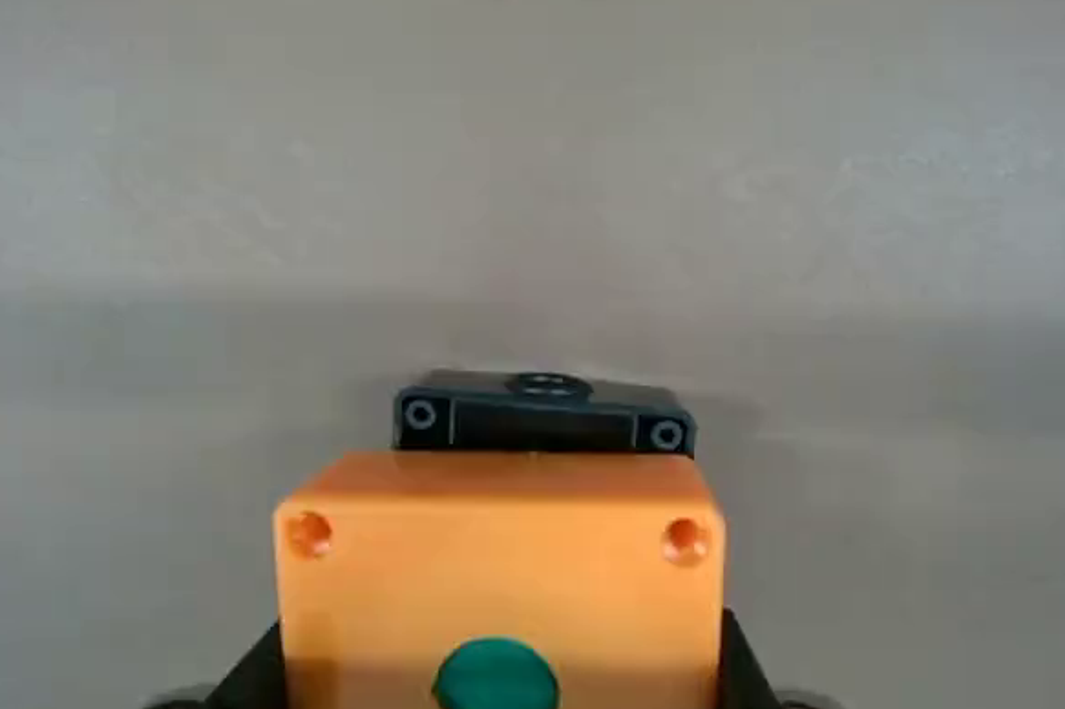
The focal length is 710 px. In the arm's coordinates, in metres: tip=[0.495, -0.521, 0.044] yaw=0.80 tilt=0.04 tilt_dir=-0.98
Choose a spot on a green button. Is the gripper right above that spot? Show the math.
Green button: pixel (497, 686)
Where the gripper would land: (513, 625)
Offset right in the picture: about 0.001 m
Offset up in the picture: about 0.005 m (measured parallel to the ground, though from here the point appears below the landing spot)
Picture right, in the arm's axes = (cos(yaw), sin(yaw)) = (cos(0.80), sin(0.80)) = (0.697, 0.717)
Picture up, in the arm's axes = (-sin(yaw), cos(yaw)) = (-0.717, 0.697)
Move = offset right * picture right + offset up * picture up = 0.001 * (0.697, 0.717) + 0.005 * (-0.717, 0.697) = (-0.003, 0.004) m
New position = tip + move = (0.495, -0.521) + (-0.003, 0.004) = (0.492, -0.517) m
Distance to move = sqrt((-0.003)^2 + 0.004^2) = 0.005 m
Lined up (within 0.02 m)? 0.005 < 0.02, so yes
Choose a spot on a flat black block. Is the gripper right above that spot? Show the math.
Flat black block: pixel (543, 415)
Where the gripper would land: (513, 625)
Offset right in the picture: about 0.007 m
Offset up in the picture: about 0.044 m
Picture right, in the arm's axes = (cos(yaw), sin(yaw)) = (cos(0.80), sin(0.80)) = (0.697, 0.717)
Picture up, in the arm's axes = (-sin(yaw), cos(yaw)) = (-0.717, 0.697)
Move = offset right * picture right + offset up * picture up = 0.007 * (0.697, 0.717) + 0.044 * (-0.717, 0.697) = (-0.027, 0.036) m
New position = tip + move = (0.495, -0.521) + (-0.027, 0.036) = (0.468, -0.485) m
Distance to move = sqrt((-0.027)^2 + 0.036^2) = 0.045 m
Lined up (within 0.02 m)? 0.045 >= 0.02, so no
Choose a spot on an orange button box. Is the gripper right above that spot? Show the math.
Orange button box: pixel (497, 640)
Where the gripper would land: (513, 625)
Offset right in the picture: about 0.001 m
Offset up in the picture: about 0.013 m (measured parallel to the ground, though from here the point appears below the landing spot)
Picture right, in the arm's axes = (cos(yaw), sin(yaw)) = (cos(0.80), sin(0.80)) = (0.697, 0.717)
Picture up, in the arm's axes = (-sin(yaw), cos(yaw)) = (-0.717, 0.697)
Move = offset right * picture right + offset up * picture up = 0.001 * (0.697, 0.717) + 0.013 * (-0.717, 0.697) = (-0.009, 0.010) m
New position = tip + move = (0.495, -0.521) + (-0.009, 0.010) = (0.486, -0.511) m
Distance to move = sqrt((-0.009)^2 + 0.010^2) = 0.013 m
Lined up (within 0.02 m)? 0.013 < 0.02, so yes
